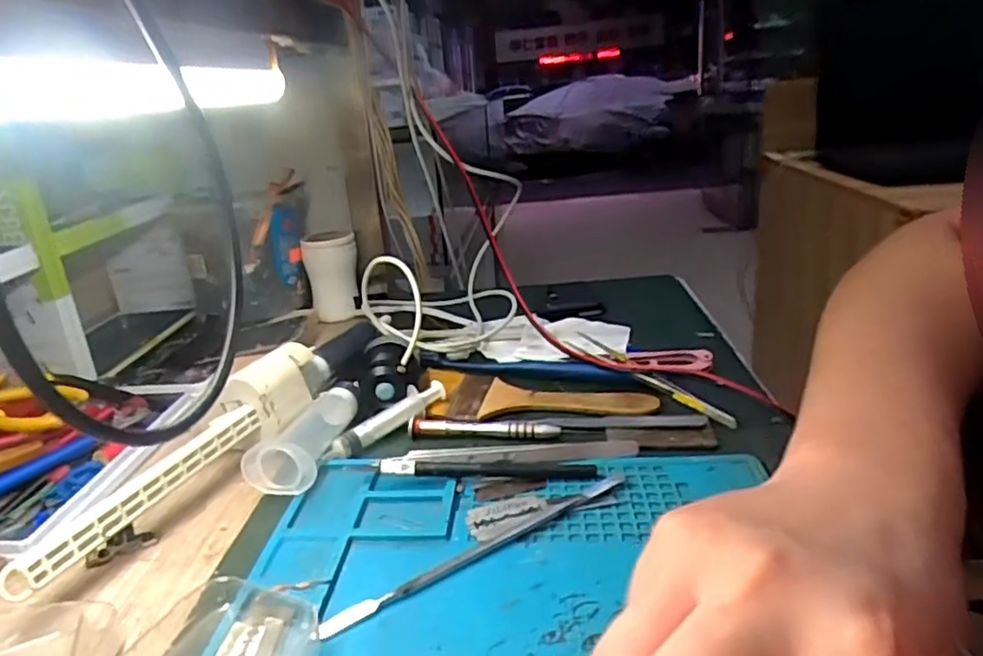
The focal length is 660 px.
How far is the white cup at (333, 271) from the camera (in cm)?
66.0
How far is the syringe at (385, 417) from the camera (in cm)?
42.1
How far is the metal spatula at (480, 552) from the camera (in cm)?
30.4
